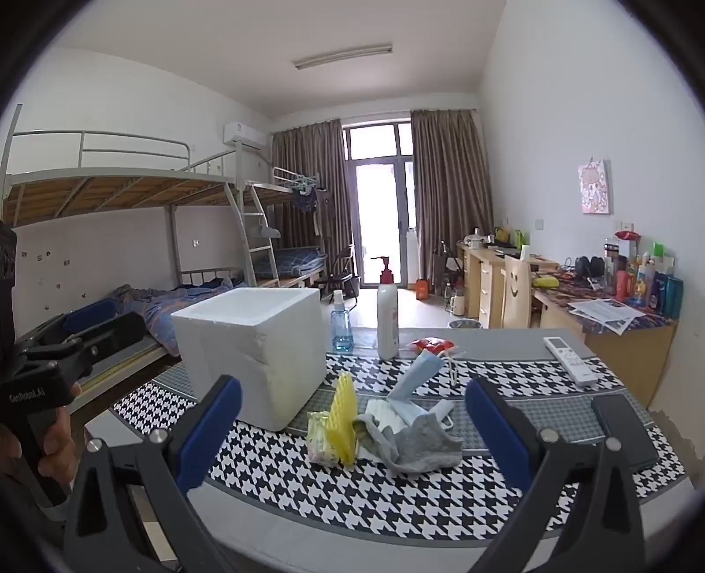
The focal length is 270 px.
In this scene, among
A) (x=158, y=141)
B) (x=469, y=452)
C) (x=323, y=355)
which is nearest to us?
(x=469, y=452)

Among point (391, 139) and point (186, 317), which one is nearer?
point (186, 317)

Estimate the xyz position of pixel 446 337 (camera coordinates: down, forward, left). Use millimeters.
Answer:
(86, 591, -215)

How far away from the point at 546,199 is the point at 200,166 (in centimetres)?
341.9

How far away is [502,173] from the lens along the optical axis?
2.682 m

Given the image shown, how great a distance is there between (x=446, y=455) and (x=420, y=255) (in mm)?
3759

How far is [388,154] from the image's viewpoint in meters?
3.743

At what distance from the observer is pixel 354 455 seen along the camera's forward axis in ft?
0.896

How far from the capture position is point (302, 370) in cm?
38.5

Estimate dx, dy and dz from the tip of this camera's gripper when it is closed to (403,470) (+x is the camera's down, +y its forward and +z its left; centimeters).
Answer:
(13.8, 10.6, -5.1)

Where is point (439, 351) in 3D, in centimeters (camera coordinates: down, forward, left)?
(9.9, 50.2, -16.9)

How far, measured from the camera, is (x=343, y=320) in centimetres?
56.6

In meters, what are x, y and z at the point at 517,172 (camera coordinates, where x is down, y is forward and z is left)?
(-1.328, 2.196, -1.710)

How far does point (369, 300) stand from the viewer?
364.1 cm

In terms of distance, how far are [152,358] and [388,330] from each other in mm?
1468

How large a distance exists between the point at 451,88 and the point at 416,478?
14.829 feet

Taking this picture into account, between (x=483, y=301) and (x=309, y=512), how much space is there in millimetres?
2123

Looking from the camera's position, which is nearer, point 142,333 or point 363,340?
point 142,333

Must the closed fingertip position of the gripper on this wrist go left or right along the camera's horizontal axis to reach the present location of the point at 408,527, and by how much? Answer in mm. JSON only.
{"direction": "right", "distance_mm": 51}

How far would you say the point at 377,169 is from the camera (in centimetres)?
385.3

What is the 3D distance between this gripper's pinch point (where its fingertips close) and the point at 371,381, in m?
0.341

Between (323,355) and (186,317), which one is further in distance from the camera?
(323,355)

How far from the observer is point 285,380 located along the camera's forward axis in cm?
34.0

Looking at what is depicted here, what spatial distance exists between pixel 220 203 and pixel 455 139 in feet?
11.040

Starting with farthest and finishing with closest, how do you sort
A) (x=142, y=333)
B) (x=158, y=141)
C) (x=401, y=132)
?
(x=401, y=132) > (x=158, y=141) > (x=142, y=333)

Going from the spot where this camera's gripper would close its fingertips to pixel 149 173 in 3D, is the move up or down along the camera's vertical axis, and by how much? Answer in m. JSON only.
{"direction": "up", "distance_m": 0.782}

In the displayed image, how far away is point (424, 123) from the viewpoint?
3.278m
